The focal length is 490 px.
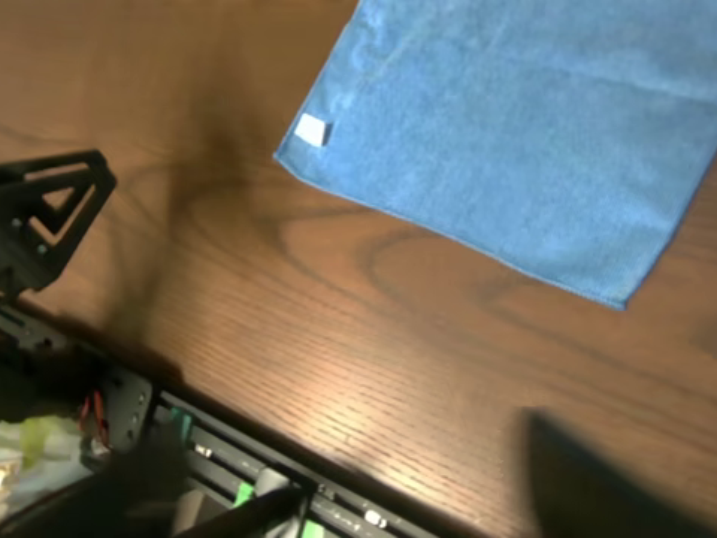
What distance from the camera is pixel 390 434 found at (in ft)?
1.18

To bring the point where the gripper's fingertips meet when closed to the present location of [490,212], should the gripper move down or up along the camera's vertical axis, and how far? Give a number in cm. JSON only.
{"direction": "up", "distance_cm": 7.5}

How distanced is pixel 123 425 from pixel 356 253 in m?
0.26

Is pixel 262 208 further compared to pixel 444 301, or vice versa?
pixel 262 208

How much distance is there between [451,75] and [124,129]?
14.36 inches

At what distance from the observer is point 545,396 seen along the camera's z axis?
32.2 centimetres

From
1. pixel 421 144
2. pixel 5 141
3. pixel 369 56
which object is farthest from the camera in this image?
pixel 5 141

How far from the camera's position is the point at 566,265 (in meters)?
0.33

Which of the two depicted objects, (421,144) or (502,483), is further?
(421,144)

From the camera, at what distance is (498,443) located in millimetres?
330

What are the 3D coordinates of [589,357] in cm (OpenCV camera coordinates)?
(15.0, 5.8, 31.6)

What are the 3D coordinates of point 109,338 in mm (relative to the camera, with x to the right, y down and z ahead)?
(-256, 71, 491)

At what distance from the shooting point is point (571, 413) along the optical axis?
0.32 m

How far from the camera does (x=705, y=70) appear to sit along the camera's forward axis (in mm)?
314

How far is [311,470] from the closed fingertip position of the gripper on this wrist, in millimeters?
299

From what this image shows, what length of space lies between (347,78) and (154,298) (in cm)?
27.9

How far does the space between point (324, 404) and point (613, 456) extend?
20.3 centimetres

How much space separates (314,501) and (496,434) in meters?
0.14

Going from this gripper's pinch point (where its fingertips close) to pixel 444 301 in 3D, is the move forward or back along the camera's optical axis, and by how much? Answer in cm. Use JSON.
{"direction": "forward", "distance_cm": 26.5}

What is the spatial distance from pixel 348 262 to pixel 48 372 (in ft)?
0.90

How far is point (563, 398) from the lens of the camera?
12.51 inches

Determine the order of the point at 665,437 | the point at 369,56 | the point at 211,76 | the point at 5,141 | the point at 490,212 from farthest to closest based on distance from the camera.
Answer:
1. the point at 5,141
2. the point at 211,76
3. the point at 369,56
4. the point at 490,212
5. the point at 665,437

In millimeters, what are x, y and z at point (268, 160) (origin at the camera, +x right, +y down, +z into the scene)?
(-83, -100, 444)

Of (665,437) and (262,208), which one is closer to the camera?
(665,437)

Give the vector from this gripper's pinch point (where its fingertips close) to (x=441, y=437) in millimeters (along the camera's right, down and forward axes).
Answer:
(61, 85, 250)

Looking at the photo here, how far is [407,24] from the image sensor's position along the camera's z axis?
40.8cm

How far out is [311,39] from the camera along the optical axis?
0.45 m
